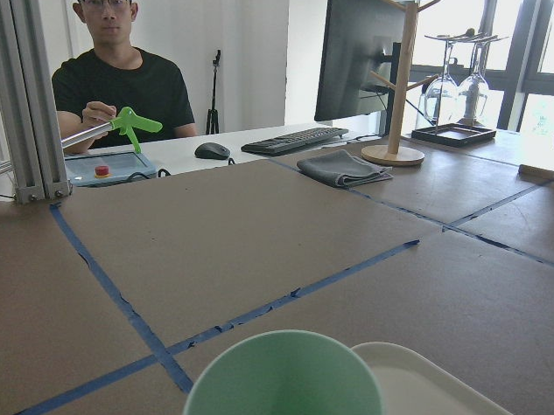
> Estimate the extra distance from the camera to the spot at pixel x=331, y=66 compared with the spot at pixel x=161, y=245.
roughly 0.551 m
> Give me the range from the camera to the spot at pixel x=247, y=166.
roughly 0.766 m
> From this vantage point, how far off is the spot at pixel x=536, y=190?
roughly 0.682 m
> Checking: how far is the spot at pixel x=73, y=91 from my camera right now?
roughly 1.359 m
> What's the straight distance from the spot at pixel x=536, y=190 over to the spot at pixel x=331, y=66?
roughly 0.549 m
